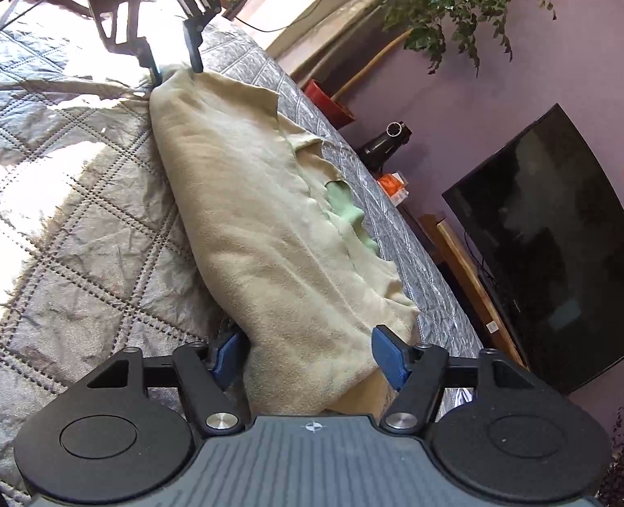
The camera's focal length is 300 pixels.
Prompt: Which one is less deep in the scene, pixel (x=322, y=215) or pixel (x=466, y=185)?
Response: Pixel (x=322, y=215)

Prompt: Which one is less deep in the scene, pixel (x=148, y=324) or pixel (x=96, y=435)?
Response: Pixel (x=96, y=435)

Prompt: Which one is less deep in the scene, pixel (x=536, y=111) or pixel (x=271, y=502)?
Response: Pixel (x=271, y=502)

Prompt: Give the depth of pixel (x=481, y=25) relative to the camera. Round it. Say it as you would aloud.
Response: One hundred centimetres

Prompt: Estimate the distance that separates pixel (x=481, y=25) and pixel (x=466, y=185). Round it. Say it as you would aloud.
Response: Ninety centimetres

